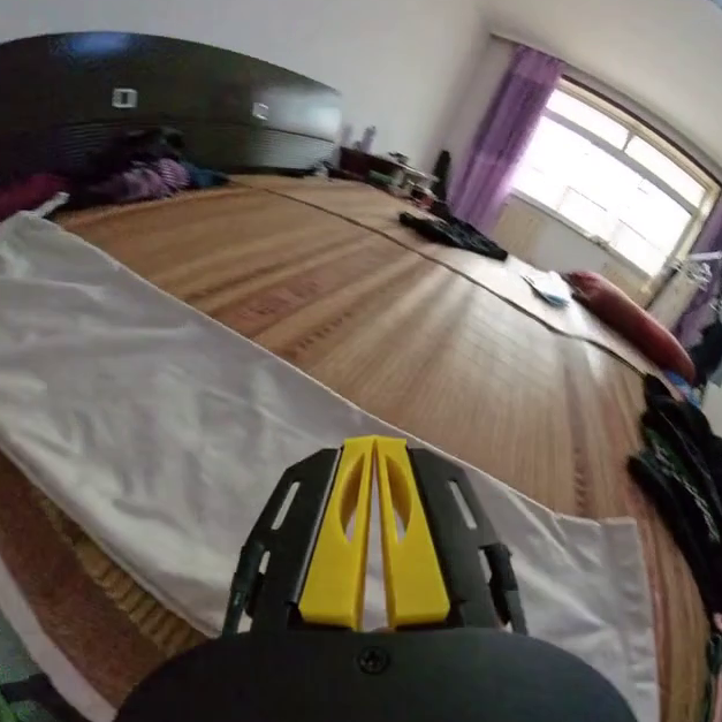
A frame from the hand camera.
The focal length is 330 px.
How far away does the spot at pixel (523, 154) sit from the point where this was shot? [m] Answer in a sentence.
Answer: It's roughly 3.84 m from the lens.
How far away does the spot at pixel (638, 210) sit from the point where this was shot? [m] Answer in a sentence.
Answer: It's roughly 3.39 m from the lens.
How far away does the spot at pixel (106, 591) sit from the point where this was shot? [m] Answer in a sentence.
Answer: It's roughly 0.18 m from the lens.
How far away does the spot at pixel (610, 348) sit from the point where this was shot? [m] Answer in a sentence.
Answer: It's roughly 1.01 m from the lens.
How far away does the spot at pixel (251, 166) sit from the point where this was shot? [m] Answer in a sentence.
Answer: It's roughly 1.83 m from the lens.
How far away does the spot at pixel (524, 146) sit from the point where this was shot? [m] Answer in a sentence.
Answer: It's roughly 3.77 m from the lens.
